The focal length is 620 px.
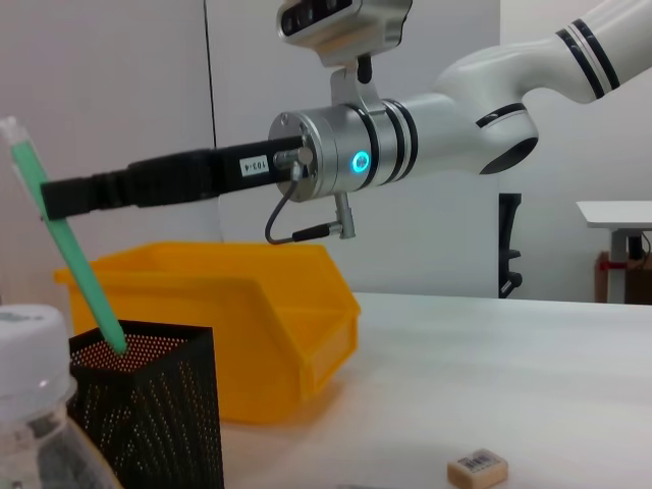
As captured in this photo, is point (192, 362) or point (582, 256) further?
point (582, 256)

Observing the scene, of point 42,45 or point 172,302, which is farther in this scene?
point 42,45

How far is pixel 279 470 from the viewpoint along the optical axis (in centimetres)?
42.0

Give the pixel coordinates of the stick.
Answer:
(76, 260)

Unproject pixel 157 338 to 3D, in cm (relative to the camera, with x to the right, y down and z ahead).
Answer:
(-9.9, 5.6, 38.0)

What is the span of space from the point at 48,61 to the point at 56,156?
91 millimetres

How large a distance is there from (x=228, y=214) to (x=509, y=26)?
1.71 m

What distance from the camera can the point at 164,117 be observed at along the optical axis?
2.600ft

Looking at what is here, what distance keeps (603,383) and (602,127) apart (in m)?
1.97

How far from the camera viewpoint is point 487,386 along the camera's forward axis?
1.771 feet

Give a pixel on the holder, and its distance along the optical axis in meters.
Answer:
(154, 409), 0.315 meters

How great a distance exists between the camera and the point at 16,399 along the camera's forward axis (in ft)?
0.43

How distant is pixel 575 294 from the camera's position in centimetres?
238.8

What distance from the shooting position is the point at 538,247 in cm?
237.3

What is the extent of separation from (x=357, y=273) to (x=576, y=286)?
1.74 meters

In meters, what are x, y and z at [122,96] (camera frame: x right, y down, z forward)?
(-0.225, -0.173, 0.716)

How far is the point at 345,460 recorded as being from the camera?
16.82 inches

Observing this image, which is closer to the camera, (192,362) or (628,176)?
(192,362)

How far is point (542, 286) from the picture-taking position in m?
2.40
